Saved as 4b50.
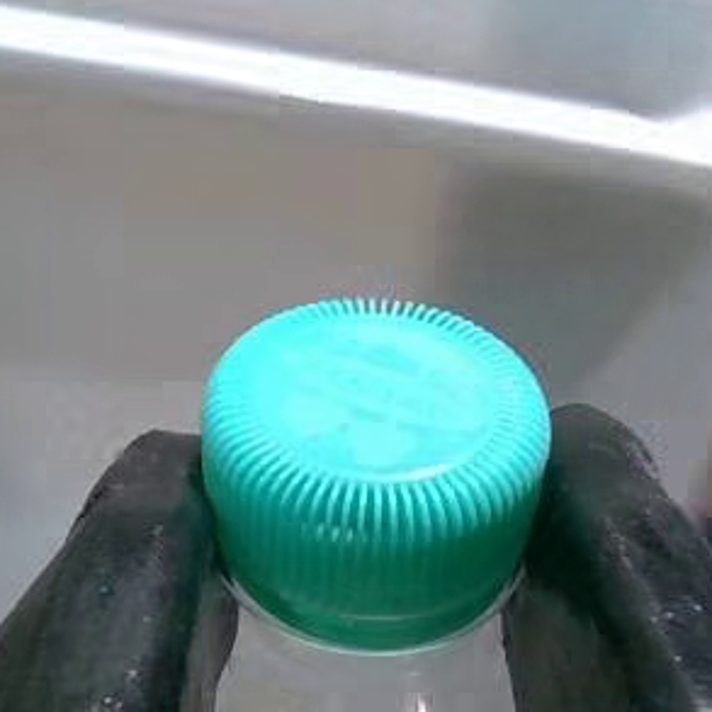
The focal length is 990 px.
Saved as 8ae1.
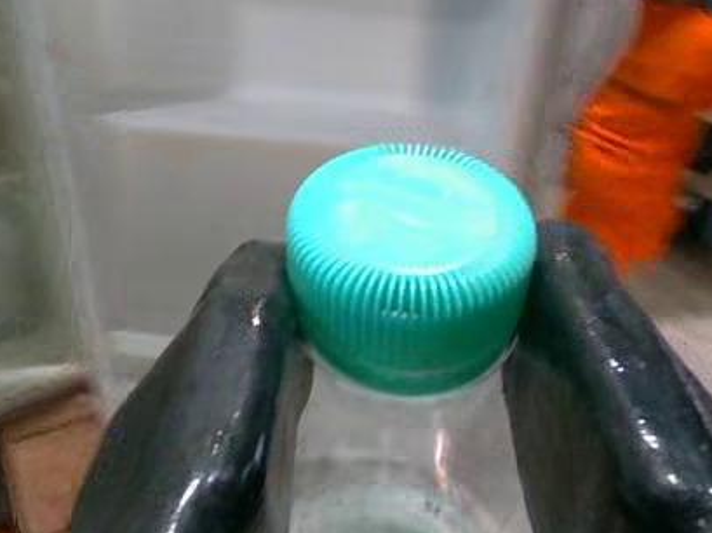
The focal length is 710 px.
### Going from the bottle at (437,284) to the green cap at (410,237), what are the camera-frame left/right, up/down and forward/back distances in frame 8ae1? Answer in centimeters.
left 0.3 cm, up 0.5 cm, forward 0.4 cm

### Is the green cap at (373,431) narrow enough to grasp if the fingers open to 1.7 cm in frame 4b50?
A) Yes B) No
B) No

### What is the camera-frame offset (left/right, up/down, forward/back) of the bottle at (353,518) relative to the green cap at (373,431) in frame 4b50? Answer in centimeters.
left 0.2 cm, down 0.7 cm, back 0.5 cm

